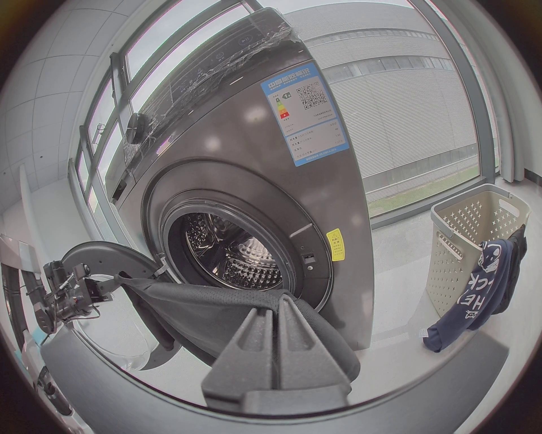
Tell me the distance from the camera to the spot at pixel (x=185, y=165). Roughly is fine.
roughly 8 inches
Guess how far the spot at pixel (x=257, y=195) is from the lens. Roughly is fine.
roughly 8 inches
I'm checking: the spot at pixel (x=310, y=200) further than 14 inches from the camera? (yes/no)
no
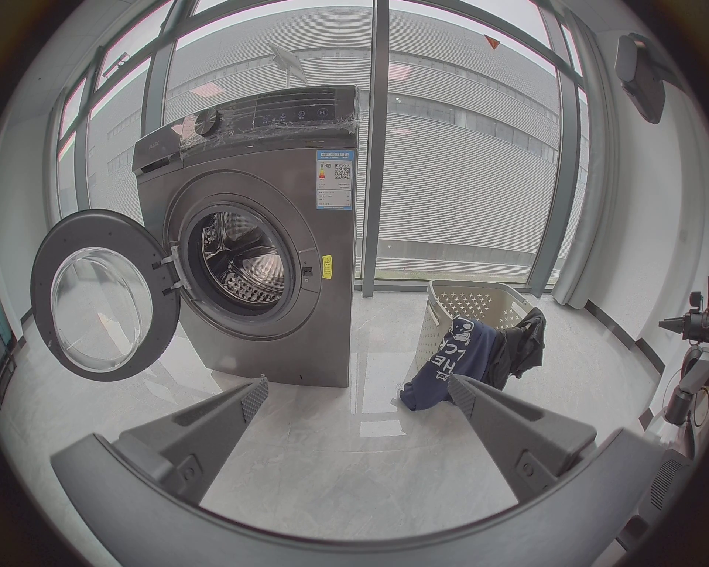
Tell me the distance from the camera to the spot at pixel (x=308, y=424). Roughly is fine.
roughly 21 inches
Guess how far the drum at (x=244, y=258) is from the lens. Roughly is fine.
roughly 29 inches
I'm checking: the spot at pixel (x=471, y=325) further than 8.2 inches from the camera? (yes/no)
yes
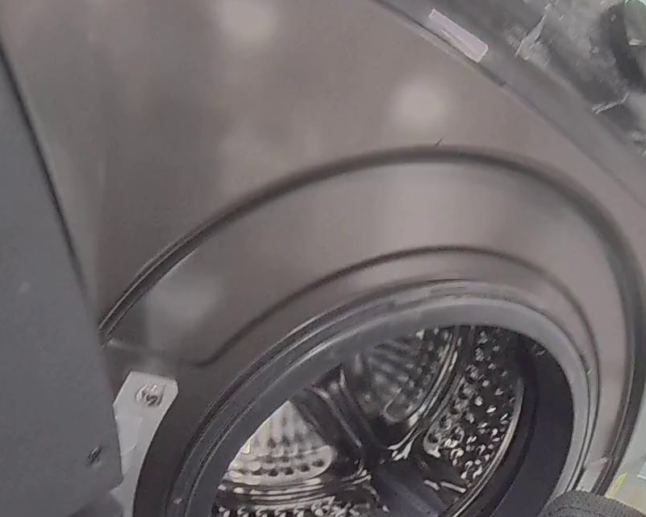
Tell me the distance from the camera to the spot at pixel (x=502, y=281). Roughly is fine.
roughly 9 inches
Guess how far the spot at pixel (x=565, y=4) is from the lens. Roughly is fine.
roughly 7 inches
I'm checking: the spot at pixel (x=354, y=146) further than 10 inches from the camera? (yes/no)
no
